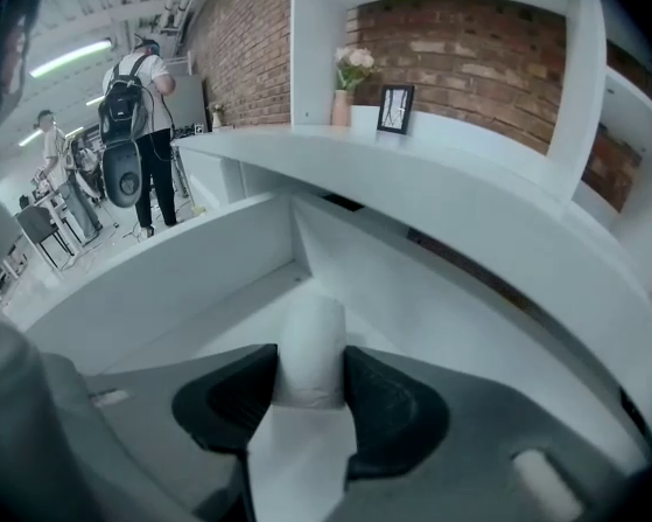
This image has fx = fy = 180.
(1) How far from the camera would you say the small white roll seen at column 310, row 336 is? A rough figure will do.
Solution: 78 millimetres
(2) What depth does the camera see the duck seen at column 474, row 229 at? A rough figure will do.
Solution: can't see any duck
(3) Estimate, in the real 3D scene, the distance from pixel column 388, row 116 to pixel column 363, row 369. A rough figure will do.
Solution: 671 millimetres
